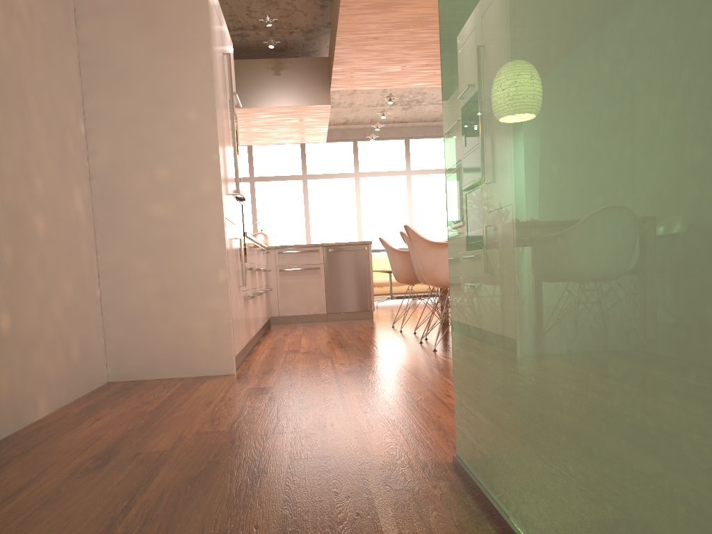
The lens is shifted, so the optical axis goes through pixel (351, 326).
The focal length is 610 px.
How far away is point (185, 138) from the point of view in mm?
3424

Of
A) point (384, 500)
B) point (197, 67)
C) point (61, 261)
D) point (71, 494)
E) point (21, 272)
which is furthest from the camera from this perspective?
point (197, 67)

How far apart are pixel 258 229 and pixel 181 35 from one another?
28.3 feet

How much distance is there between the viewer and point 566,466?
37.6 inches

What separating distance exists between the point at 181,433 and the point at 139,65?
7.30ft

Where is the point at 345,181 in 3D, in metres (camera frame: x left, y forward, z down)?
(0.11, 12.00, -2.85)

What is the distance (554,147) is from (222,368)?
113 inches

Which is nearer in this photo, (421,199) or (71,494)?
(71,494)

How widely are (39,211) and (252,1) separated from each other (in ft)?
15.1

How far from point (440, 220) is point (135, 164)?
9344 mm

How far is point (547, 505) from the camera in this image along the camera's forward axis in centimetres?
105

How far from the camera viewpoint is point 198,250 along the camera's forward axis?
3.48 meters

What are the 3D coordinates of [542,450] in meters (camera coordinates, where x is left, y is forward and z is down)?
(-0.33, 1.05, 0.21)

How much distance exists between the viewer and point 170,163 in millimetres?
3430

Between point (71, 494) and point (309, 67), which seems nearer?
point (71, 494)

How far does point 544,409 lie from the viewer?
40.6 inches

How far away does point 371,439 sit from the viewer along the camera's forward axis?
2.02 m

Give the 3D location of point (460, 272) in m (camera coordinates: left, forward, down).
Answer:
(-0.28, 1.55, -0.14)

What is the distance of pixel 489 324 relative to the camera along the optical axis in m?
1.33

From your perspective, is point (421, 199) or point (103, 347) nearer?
point (103, 347)

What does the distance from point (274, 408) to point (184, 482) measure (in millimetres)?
902

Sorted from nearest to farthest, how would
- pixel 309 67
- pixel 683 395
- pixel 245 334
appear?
1. pixel 683 395
2. pixel 245 334
3. pixel 309 67

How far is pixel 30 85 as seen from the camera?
2.72 metres
